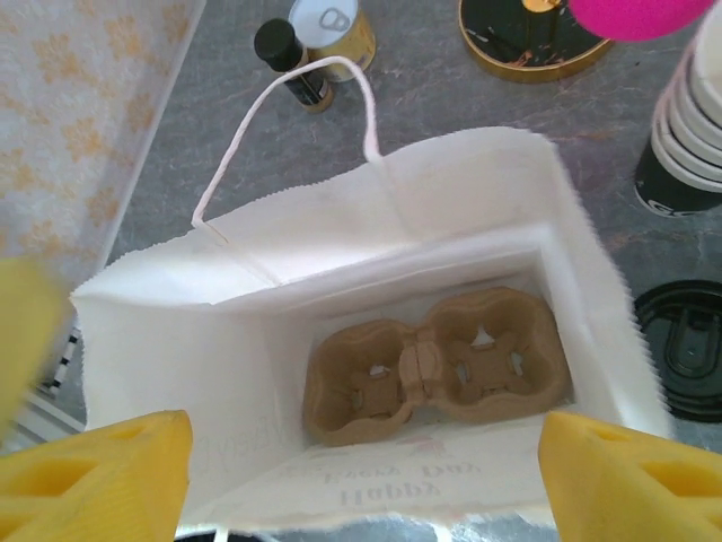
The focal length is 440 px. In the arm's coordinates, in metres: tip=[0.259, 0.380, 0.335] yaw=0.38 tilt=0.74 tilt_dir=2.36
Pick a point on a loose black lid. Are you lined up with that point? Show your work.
Loose black lid: pixel (683, 333)
Going straight down, the gripper lands at: (487, 379)
Offset right in the picture ≈ 0.134 m
Offset up in the picture ≈ 0.034 m
Picture right, in the arm's axes = (cos(yaw), sin(yaw)) = (cos(0.38), sin(0.38)) = (0.929, 0.371)
Picture up, in the arm's axes = (-sin(yaw), cos(yaw)) = (-0.371, 0.929)
Move = offset right × picture right + offset up × picture up = 0.134 × (0.929, 0.371) + 0.034 × (-0.371, 0.929) = (0.112, 0.081) m
Target = tip + move = (0.259, 0.380) + (0.112, 0.081) = (0.371, 0.461) m
Length of the move = √(0.112² + 0.081²) = 0.138 m
Lined up (within 0.02 m)? 0.138 ≥ 0.02, so no
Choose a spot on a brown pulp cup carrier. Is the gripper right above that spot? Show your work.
Brown pulp cup carrier: pixel (434, 367)
Going straight down, the gripper lands at: (487, 379)
Offset right in the picture ≈ -0.035 m
Offset up in the picture ≈ 0.011 m
Picture right, in the arm's axes = (cos(yaw), sin(yaw)) = (cos(0.38), sin(0.38)) = (0.929, 0.371)
Picture up, in the arm's axes = (-sin(yaw), cos(yaw)) = (-0.371, 0.929)
Move = offset right × picture right + offset up × picture up = -0.035 × (0.929, 0.371) + 0.011 × (-0.371, 0.929) = (-0.037, -0.003) m
Target = tip + move = (0.259, 0.380) + (-0.037, -0.003) = (0.222, 0.377) m
Length of the move = √((-0.037)² + (-0.003)²) = 0.037 m
Lined up (within 0.02 m)? 0.037 ≥ 0.02, so no
